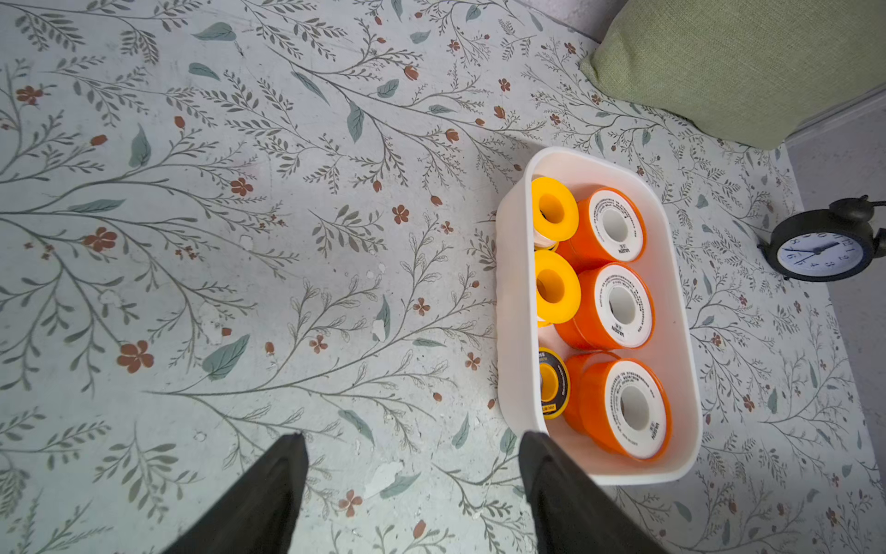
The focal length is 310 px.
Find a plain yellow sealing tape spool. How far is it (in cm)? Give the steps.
Pixel: (555, 208)
Edge pixels: (554, 179), (556, 241)
Size in pixels = sqrt((556 - 554)^2 + (241 - 179)^2) = 62 px
Real size: about 5.5 cm
Distance = focal length * real size / size in pixels = 310 * 5.5 / 62 = 27.5 cm
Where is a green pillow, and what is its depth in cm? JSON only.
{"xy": [745, 66], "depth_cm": 35.2}
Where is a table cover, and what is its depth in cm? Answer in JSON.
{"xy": [263, 162], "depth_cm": 24.7}
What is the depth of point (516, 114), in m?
0.351
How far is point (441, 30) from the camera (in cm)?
34.4
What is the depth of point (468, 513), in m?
0.234
